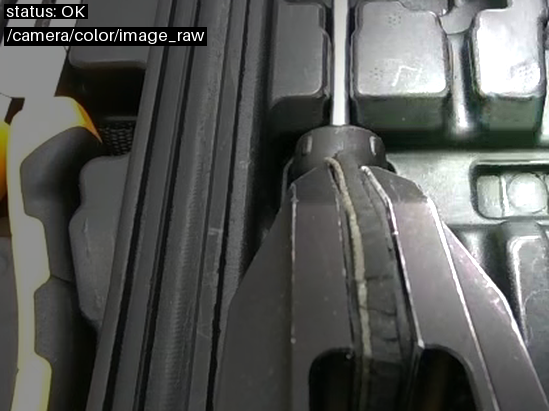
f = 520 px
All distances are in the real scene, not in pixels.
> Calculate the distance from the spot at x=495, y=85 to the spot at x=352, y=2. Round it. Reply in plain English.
Estimated: 5 centimetres.
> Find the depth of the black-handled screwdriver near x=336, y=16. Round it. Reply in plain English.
Around 12 centimetres.
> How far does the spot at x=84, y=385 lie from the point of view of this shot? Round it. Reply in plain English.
I'd estimate 10 centimetres.
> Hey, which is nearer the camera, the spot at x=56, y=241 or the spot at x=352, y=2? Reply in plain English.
The spot at x=56, y=241 is closest.
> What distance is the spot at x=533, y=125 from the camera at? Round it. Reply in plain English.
11 centimetres, roughly.
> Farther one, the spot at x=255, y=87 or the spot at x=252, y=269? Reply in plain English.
the spot at x=255, y=87
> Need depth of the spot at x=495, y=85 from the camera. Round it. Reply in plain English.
That's 11 centimetres.
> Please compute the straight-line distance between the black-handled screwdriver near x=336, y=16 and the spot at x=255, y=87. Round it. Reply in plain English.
Best guess: 3 centimetres.
